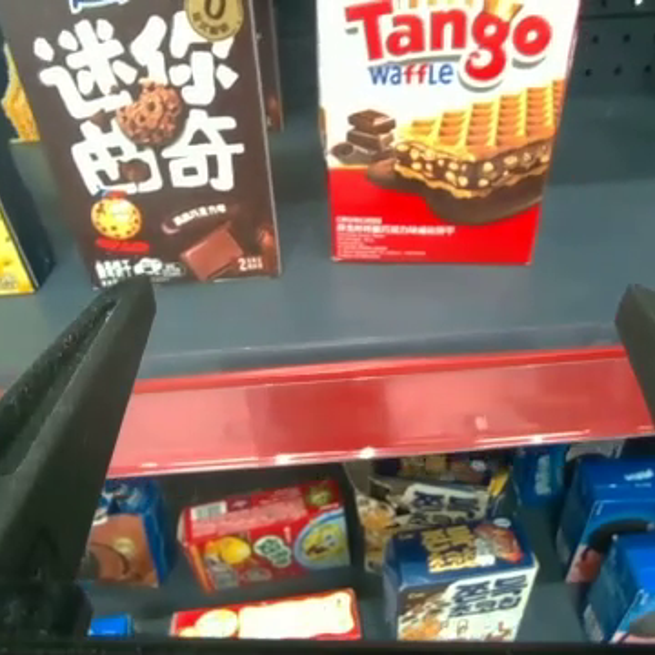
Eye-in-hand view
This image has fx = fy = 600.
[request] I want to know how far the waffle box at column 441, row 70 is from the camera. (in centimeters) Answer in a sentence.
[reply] Along the camera's viewing axis, the waffle box at column 441, row 70 is 23.6 centimeters out.
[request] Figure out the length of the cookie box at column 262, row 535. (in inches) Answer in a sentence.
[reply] Physically, the cookie box at column 262, row 535 is about 6.2 inches in length.
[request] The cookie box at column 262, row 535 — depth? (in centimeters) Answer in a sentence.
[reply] From the viewpoint of this photo, the cookie box at column 262, row 535 is 58.1 centimeters away.
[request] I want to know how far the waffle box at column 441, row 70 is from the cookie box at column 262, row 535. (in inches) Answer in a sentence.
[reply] In the real scene, the waffle box at column 441, row 70 and the cookie box at column 262, row 535 are separated by 18.5 inches, point to point.
